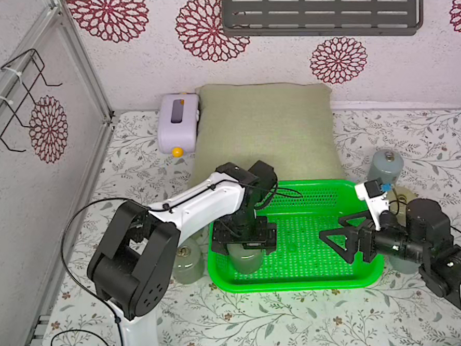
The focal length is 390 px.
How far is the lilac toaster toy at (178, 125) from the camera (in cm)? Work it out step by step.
Opposite edges: (157, 125), (199, 125)
Actual size ~ 11.6 cm
Apparent size = 199 - 157 = 42 px
Distance from the camera = focal length * actual size / apparent size = 390 * 11.6 / 42 = 107.7 cm
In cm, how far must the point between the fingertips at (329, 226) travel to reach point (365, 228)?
10.5
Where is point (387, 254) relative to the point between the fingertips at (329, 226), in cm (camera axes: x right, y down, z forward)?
9.4, 3.4, -7.8
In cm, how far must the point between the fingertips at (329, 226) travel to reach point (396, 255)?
14.5
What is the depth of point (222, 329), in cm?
83.2
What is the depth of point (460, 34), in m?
1.091
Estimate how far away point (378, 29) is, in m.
0.956
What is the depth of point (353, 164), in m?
1.118
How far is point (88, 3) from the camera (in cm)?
99.3
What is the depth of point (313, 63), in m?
1.162
